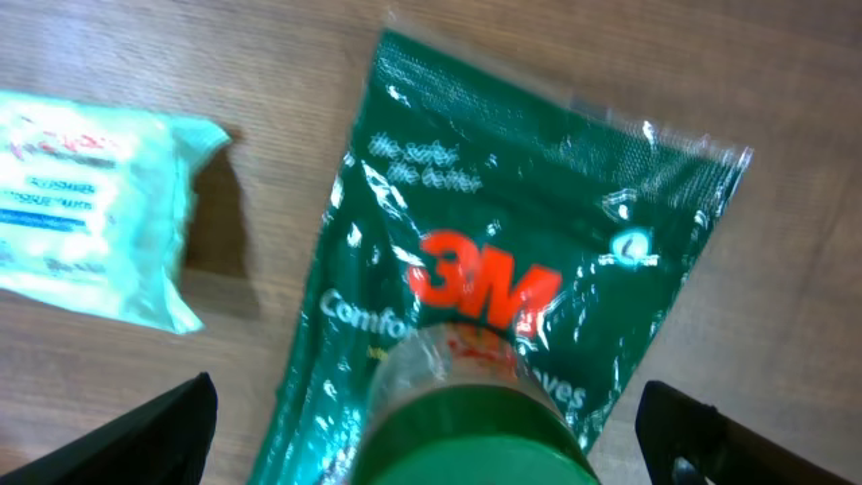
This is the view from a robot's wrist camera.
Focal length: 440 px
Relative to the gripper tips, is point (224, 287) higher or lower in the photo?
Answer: Higher.
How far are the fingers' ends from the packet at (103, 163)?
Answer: About 13.9cm.
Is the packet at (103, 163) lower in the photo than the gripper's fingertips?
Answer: No.
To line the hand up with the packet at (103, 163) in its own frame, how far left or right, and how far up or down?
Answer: Left 11.2cm and up 3.3cm.
